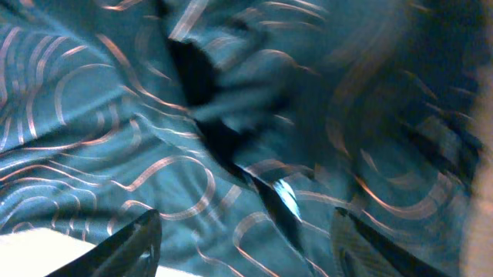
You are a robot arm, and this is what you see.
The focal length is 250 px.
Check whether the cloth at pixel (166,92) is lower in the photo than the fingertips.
No.
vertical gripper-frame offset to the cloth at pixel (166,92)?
Up by 3.1 cm.
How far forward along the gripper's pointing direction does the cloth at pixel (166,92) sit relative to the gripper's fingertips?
8.4 cm.
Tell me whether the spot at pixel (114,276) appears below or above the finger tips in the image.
Below.
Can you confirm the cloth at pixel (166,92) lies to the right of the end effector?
No.
